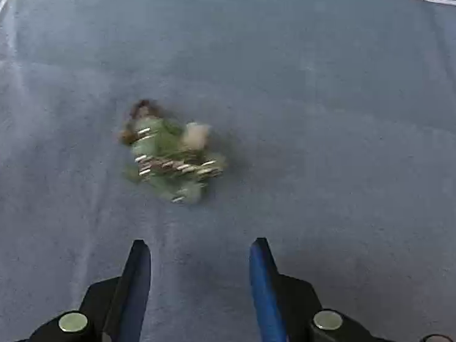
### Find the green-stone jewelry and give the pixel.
(172, 154)

